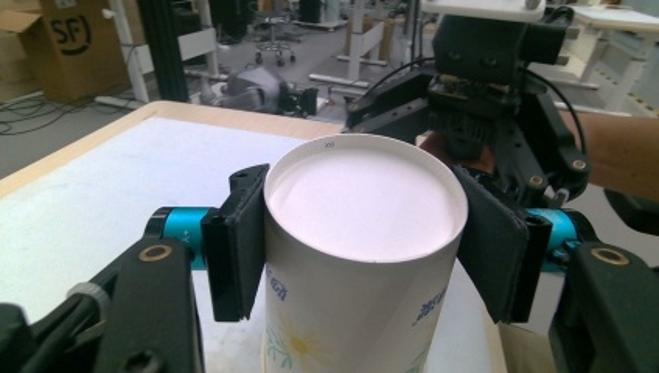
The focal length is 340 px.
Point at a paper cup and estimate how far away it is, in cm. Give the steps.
Pixel: (367, 199)
Opposite edges: (265, 252), (453, 254)
Size in pixels = sqrt((453 - 265)^2 + (254 - 252)^2) = 188 px
Real size ≈ 4.9 cm
Depth = focal length * real size / size in pixels = 340 * 4.9 / 188 = 8.9 cm
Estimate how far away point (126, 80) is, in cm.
228.1
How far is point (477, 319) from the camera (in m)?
0.27
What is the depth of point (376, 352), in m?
0.09
